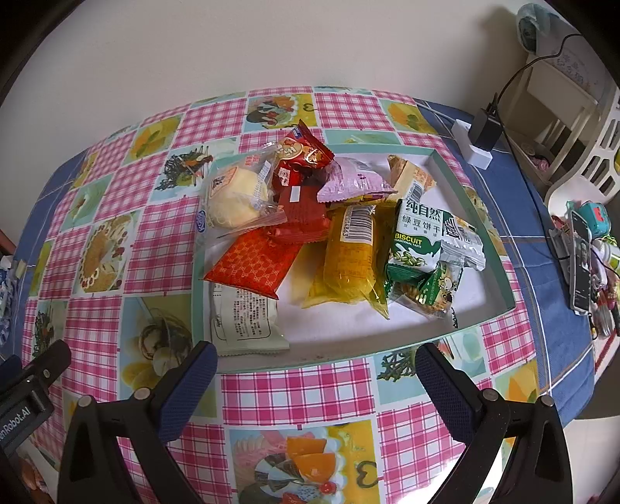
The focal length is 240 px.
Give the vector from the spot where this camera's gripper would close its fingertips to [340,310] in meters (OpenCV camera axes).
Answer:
(0.021, -0.005, 0.070)

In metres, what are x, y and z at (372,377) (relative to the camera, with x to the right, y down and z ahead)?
(0.048, 0.085, 0.179)

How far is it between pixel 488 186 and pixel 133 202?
533mm

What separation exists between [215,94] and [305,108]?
20.9 centimetres

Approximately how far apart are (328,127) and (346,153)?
0.095m

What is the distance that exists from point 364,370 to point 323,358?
3.5 centimetres

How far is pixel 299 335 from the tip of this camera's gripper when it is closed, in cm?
6.4

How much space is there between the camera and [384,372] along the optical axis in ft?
0.590

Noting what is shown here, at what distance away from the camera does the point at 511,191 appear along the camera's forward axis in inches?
11.47

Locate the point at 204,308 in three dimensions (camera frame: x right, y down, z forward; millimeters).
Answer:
(-91, 30, 183)

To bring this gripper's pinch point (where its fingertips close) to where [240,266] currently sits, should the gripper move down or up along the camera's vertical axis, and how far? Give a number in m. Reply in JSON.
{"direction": "up", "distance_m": 0.041}

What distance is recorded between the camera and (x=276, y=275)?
0.561 ft

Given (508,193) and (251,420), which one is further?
(508,193)

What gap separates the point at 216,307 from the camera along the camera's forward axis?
0.180 meters

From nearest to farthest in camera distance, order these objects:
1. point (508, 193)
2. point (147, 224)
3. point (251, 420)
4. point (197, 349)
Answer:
point (197, 349)
point (251, 420)
point (147, 224)
point (508, 193)

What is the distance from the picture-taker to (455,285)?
18.8 cm

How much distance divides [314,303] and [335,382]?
0.217 ft

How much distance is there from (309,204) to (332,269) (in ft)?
0.202

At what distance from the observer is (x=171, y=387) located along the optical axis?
0.216 ft

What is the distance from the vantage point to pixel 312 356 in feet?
0.603

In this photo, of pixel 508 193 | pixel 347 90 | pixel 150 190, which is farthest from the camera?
pixel 347 90

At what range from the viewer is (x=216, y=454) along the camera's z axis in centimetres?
14.2

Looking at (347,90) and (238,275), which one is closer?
(238,275)

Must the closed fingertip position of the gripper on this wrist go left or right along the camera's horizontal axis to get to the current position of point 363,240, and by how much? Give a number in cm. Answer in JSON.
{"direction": "right", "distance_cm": 3.5}

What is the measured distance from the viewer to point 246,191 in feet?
0.580

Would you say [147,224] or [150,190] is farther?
[150,190]

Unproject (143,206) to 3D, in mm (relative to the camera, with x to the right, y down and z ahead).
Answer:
(-228, -89, 250)
